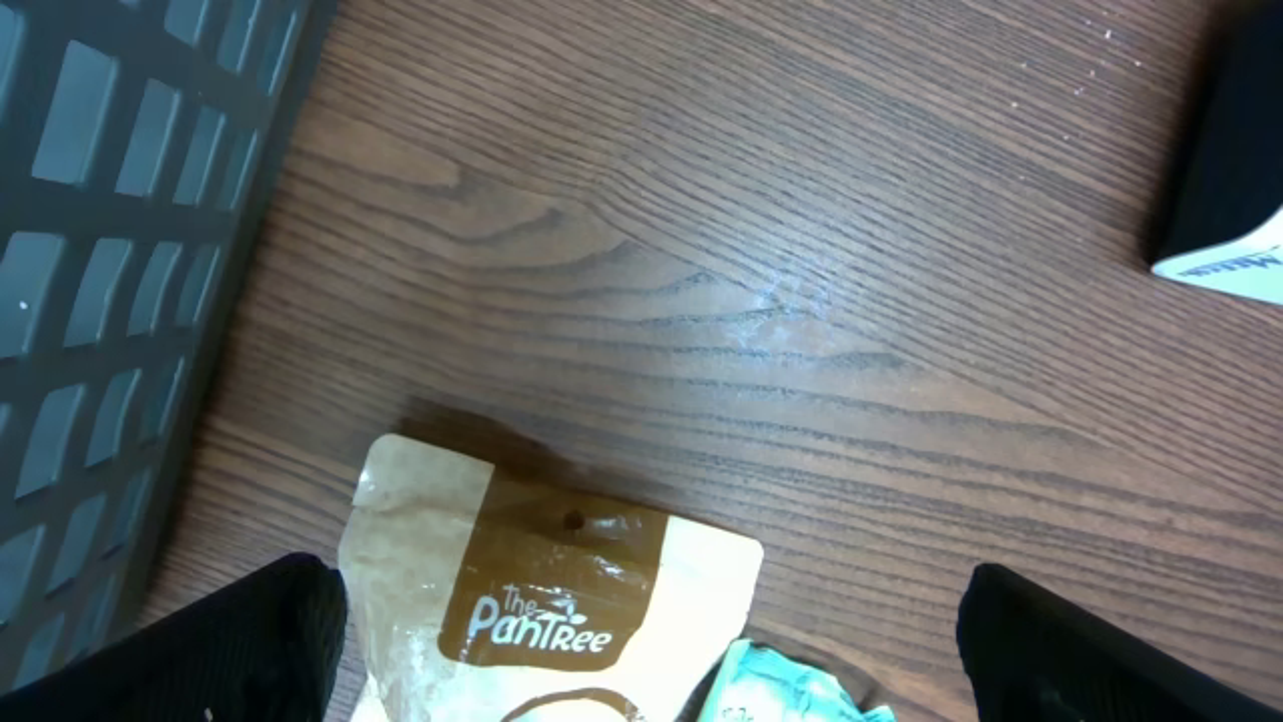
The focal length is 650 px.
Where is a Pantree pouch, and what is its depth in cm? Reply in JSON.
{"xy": [550, 600], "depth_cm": 22.8}
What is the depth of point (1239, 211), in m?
0.221
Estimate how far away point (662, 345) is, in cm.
25.4
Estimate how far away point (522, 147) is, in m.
0.243
